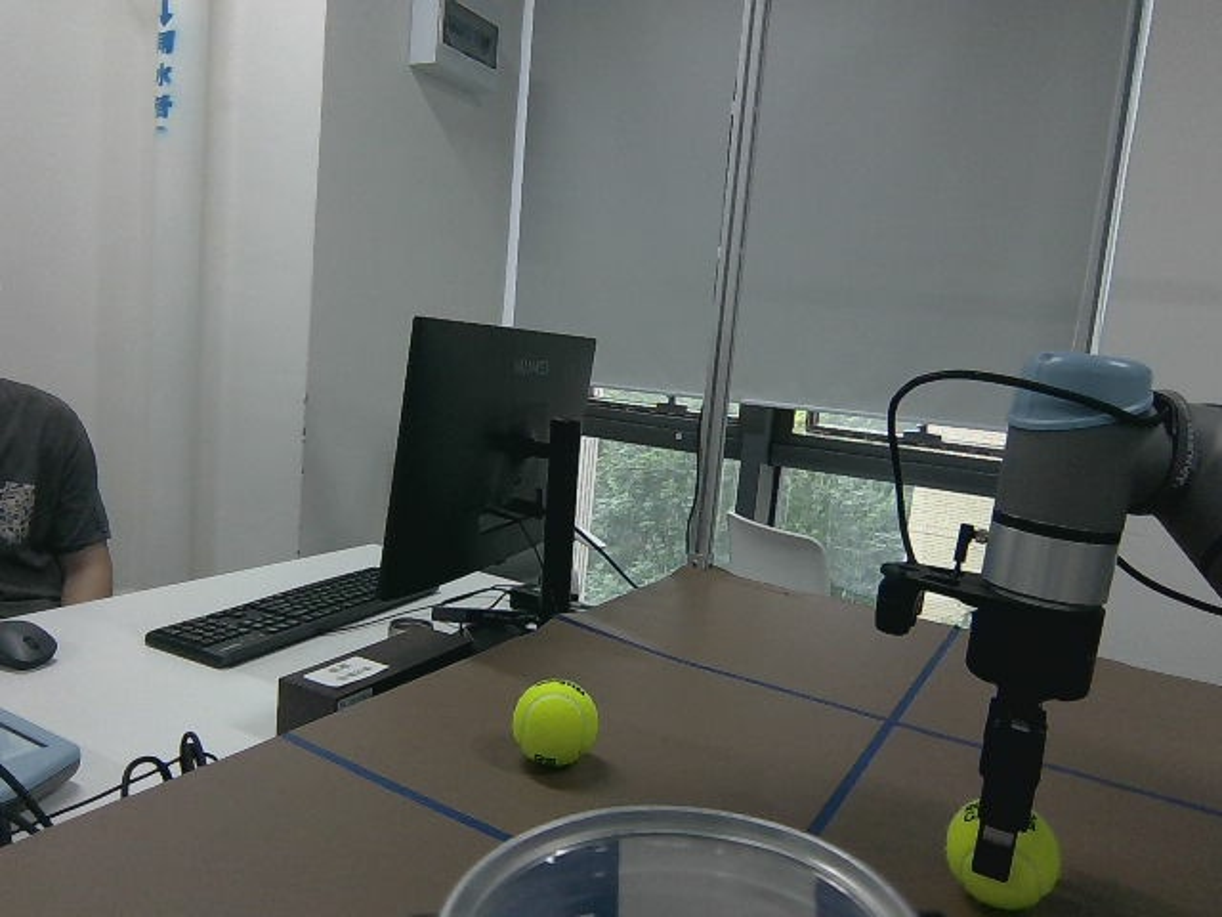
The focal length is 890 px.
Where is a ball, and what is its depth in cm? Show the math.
Location: (554, 711)
Edge pixels: (555, 679), (555, 767)
Apparent size = 767 - 679 = 88 px
Physical size ~ 6.7 cm
Depth = focal length * physical size / apparent size = 890 * 6.7 / 88 = 67.8 cm
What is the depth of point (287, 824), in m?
0.592
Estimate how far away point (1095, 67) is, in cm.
210.5
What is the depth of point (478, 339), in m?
1.047
